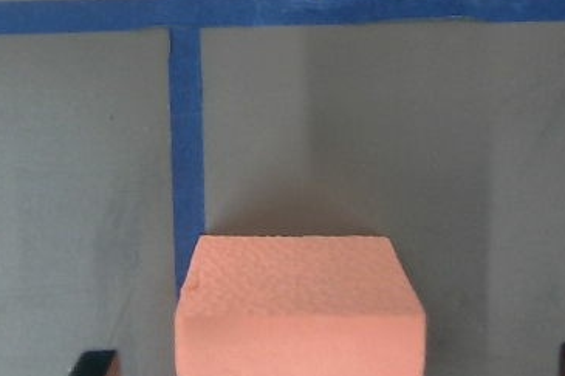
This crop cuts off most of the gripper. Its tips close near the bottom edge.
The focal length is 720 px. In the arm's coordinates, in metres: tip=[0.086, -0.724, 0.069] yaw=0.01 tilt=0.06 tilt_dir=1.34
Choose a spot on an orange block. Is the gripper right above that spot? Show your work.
Orange block: pixel (301, 330)
Where the gripper would land: (331, 345)
Gap right in the picture ~ -0.007 m
Gap up in the picture ~ 0.004 m
Picture right, in the arm's axes = (cos(yaw), sin(yaw)) = (cos(0.01), sin(0.01)) = (1.000, 0.010)
Picture up, in the arm's axes = (-sin(yaw), cos(yaw)) = (-0.010, 1.000)
Move = gap right * picture right + gap up * picture up = -0.007 * (1.000, 0.010) + 0.004 * (-0.010, 1.000) = (-0.007, 0.004) m
New position = tip + move = (0.086, -0.724) + (-0.007, 0.004) = (0.079, -0.720) m
Distance to move = sqrt((-0.007)**2 + 0.004**2) = 0.008 m
Lined up (within 0.02 m)? 0.008 < 0.02, so yes
